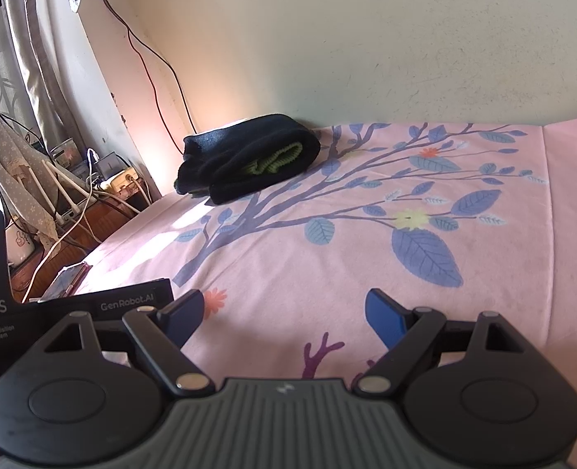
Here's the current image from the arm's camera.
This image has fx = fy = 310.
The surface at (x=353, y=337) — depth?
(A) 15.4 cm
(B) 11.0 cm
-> (A) 15.4 cm
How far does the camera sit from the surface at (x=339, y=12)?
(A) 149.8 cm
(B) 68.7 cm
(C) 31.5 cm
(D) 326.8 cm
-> (C) 31.5 cm
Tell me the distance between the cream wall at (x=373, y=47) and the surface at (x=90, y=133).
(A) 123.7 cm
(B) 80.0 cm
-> (B) 80.0 cm
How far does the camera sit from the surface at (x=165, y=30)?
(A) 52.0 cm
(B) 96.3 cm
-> (A) 52.0 cm
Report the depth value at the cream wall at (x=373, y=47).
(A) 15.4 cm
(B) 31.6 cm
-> (B) 31.6 cm
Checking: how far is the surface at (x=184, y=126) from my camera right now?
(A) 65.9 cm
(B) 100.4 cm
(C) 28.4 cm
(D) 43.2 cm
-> (A) 65.9 cm
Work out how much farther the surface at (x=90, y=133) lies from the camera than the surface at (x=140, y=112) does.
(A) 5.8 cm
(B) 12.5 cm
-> (B) 12.5 cm
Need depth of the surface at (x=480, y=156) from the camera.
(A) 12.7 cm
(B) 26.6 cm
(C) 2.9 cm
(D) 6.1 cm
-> (B) 26.6 cm
